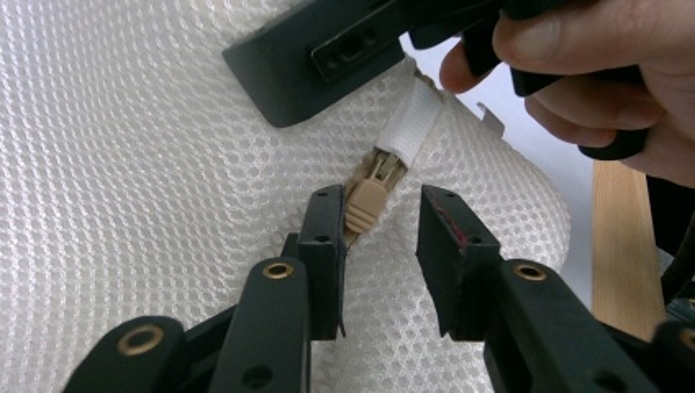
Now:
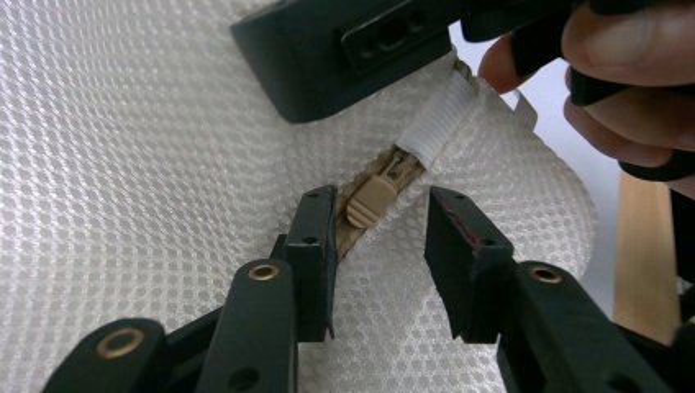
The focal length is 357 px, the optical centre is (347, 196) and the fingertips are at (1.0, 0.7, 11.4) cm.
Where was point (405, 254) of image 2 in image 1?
[397, 256]
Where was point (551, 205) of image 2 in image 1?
[527, 199]
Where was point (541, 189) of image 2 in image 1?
[516, 184]
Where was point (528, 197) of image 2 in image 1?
[506, 191]
